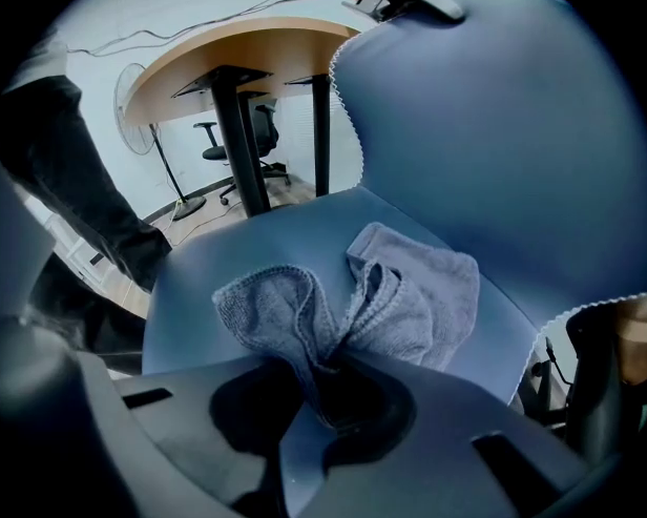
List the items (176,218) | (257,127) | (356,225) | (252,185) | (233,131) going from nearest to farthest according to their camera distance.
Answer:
(356,225) < (233,131) < (252,185) < (257,127) < (176,218)

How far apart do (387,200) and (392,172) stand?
0.154 feet

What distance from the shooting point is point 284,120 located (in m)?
1.183

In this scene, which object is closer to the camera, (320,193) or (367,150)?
(367,150)

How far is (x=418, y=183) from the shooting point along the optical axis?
206mm

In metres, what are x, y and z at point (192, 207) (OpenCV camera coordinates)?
(-1.185, -0.476, 1.162)

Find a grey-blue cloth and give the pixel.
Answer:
(405, 296)

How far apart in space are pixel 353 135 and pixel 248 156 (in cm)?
68.4

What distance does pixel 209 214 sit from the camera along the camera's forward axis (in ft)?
3.608

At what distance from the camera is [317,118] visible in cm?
55.5

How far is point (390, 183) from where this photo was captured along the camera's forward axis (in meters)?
0.244

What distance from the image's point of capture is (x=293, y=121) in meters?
1.108

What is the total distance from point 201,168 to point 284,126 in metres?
0.931

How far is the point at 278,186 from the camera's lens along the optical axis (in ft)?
4.490

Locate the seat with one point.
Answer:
(194,306)

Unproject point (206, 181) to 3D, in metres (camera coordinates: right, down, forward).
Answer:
(-1.222, -0.824, 1.343)

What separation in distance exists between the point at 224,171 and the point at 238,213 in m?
0.794

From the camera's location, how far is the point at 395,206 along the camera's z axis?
0.819 feet

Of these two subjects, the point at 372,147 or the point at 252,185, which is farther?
the point at 252,185
